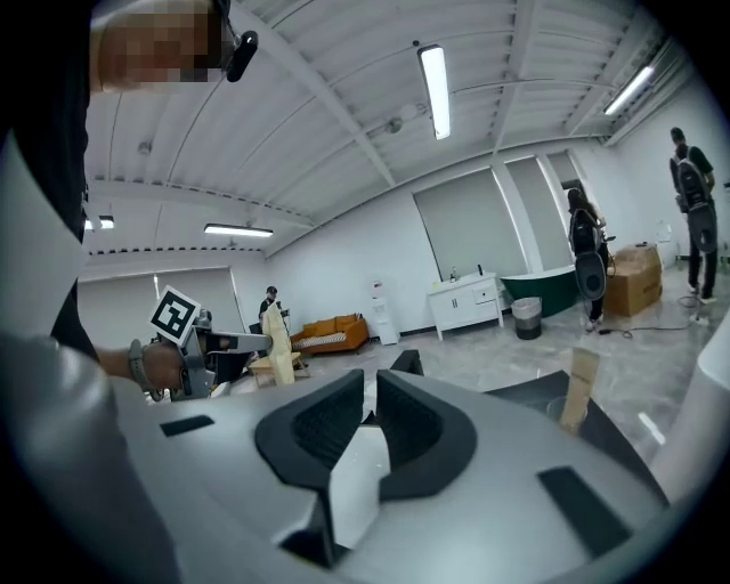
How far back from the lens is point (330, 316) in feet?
12.6 ft
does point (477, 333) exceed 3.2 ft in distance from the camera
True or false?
true
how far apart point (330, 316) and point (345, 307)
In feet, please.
1.6 ft
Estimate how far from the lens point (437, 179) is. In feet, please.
8.9 ft
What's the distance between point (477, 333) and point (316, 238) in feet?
12.0 ft
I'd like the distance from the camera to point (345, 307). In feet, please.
12.0 ft
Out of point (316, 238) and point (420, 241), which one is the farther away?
point (316, 238)
